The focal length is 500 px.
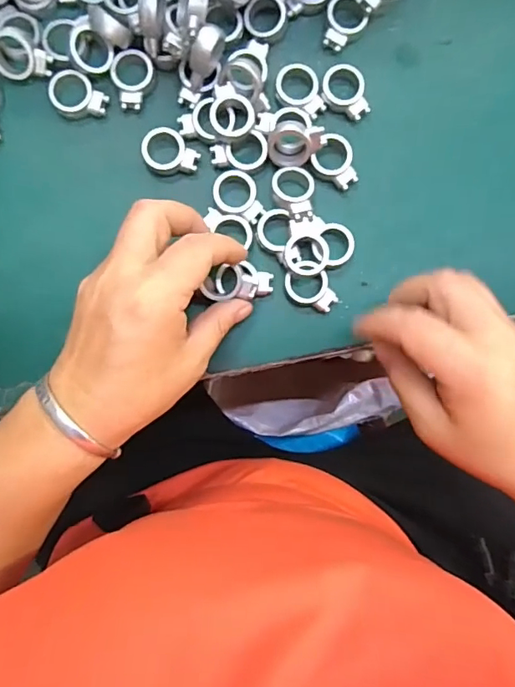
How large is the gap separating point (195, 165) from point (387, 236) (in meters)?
0.126

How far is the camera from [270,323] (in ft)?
1.006

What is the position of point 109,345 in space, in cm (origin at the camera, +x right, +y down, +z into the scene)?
(-6.8, 0.1, 22.9)

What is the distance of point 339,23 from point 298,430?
0.363m

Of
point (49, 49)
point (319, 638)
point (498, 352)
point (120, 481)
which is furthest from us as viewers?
point (120, 481)

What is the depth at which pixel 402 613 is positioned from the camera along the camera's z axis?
225 millimetres

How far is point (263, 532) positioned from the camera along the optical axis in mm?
255

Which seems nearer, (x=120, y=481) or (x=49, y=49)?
(x=49, y=49)

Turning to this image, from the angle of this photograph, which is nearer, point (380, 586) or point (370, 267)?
point (380, 586)

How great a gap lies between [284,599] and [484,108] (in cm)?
31.1

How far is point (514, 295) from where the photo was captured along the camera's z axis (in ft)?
1.022

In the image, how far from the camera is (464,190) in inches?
12.43

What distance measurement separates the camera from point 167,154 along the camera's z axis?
0.299m

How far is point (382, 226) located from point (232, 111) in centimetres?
11.5

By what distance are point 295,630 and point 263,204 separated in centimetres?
22.6

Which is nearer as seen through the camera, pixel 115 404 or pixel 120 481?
pixel 115 404

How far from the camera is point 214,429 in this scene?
22.84 inches

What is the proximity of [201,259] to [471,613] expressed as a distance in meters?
0.212

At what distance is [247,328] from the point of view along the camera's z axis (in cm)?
30.5

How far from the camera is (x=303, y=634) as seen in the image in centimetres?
20.4

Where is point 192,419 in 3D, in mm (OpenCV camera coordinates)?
(-75, 87, 571)

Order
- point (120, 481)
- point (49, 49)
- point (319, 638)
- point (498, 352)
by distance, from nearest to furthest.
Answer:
1. point (319, 638)
2. point (498, 352)
3. point (49, 49)
4. point (120, 481)

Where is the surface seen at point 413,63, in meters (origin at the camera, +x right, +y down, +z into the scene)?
(0.099, -0.177, 0.315)
